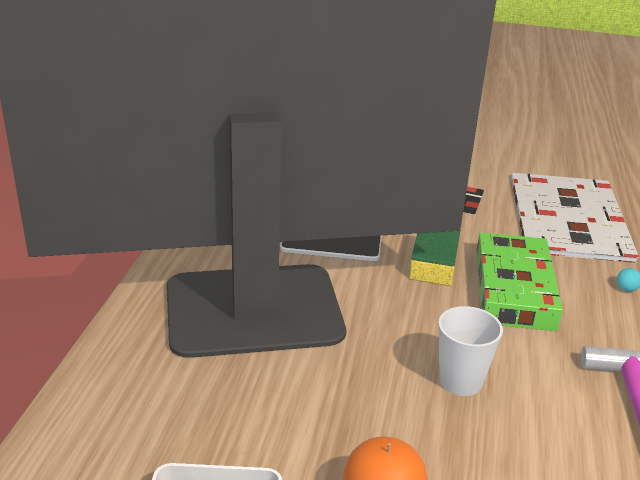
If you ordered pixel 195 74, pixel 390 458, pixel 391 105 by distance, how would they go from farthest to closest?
1. pixel 391 105
2. pixel 195 74
3. pixel 390 458

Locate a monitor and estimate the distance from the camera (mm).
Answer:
(240, 141), 905 mm

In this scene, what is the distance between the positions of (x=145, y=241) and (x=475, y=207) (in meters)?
0.573

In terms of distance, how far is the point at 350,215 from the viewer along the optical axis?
101.5cm

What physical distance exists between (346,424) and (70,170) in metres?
0.416

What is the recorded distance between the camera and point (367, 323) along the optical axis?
3.474ft

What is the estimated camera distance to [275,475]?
2.647ft

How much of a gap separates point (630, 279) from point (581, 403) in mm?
250

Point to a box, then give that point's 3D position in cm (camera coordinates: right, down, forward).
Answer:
[518, 281], at (26.3, 5.5, 109.0)

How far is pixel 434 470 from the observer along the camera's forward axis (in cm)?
85.6

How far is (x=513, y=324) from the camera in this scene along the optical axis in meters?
1.063

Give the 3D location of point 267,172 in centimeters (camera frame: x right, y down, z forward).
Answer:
(-5.9, -7.6, 93.2)

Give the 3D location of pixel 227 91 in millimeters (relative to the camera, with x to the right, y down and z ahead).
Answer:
(-101, -162, 900)

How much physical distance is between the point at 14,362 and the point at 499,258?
1.489 m

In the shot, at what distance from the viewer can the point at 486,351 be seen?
2.979 feet

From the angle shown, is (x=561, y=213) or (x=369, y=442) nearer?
(x=369, y=442)

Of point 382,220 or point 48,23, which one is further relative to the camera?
point 382,220

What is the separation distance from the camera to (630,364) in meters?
0.975

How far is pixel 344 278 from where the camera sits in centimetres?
114.2
